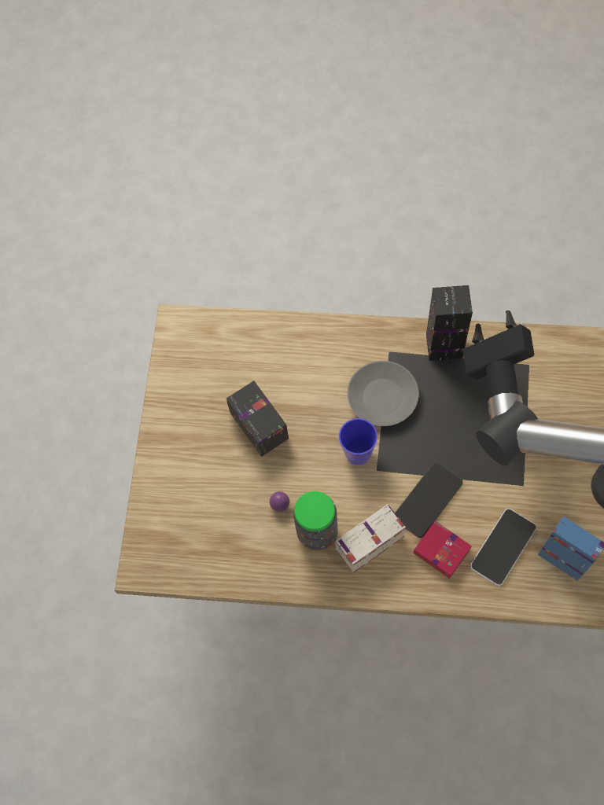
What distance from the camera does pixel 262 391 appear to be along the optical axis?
2186mm

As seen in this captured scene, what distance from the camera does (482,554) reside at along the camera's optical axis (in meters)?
2.108

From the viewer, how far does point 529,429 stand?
6.349ft

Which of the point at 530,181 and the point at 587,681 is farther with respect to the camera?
the point at 530,181

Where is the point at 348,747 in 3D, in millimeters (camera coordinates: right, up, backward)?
(126, -932, -2783)

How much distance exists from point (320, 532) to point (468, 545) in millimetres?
314

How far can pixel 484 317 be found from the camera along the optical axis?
10.695 feet

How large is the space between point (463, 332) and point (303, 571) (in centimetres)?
60.0

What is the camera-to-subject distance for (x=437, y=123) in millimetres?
3553

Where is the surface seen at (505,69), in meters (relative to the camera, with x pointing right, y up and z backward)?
(0.716, 1.173, -3.628)

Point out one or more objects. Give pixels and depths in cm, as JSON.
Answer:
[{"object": "phone", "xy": [503, 547], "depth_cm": 211.1}]

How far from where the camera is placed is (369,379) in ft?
7.450

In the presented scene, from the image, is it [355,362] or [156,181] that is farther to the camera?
[156,181]

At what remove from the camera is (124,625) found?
2939mm

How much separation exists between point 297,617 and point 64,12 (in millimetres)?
2412

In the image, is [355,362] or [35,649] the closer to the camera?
[355,362]

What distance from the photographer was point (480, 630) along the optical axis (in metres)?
2.885

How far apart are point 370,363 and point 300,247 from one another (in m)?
1.213
